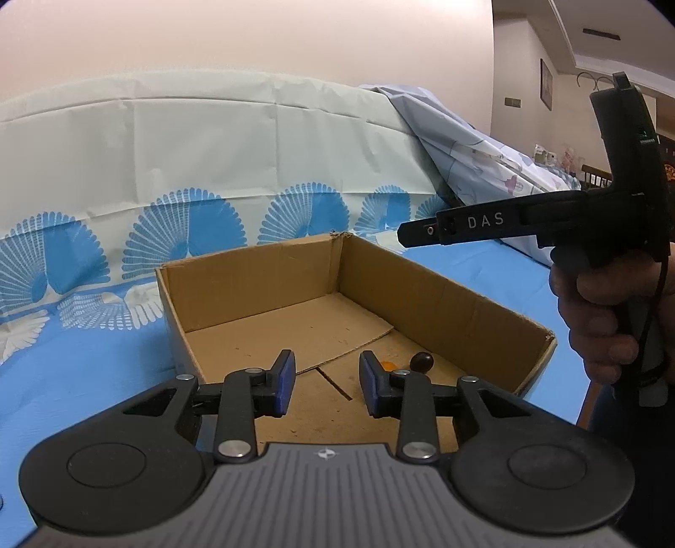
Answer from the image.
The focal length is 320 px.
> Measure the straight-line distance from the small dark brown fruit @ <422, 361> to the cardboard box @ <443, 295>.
Looks like 8.2 centimeters.
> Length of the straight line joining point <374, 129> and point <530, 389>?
Looks like 82.7 centimeters.
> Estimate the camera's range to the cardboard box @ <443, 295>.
About 35.3 centimeters from the camera.
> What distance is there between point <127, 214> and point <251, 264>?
Around 29.2 centimeters, point to point.
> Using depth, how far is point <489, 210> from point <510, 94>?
Approximately 302.0 centimeters.
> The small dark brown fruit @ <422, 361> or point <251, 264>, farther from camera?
point <251, 264>
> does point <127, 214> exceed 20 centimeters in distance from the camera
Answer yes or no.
Yes.
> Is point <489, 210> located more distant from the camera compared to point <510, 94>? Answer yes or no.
No.
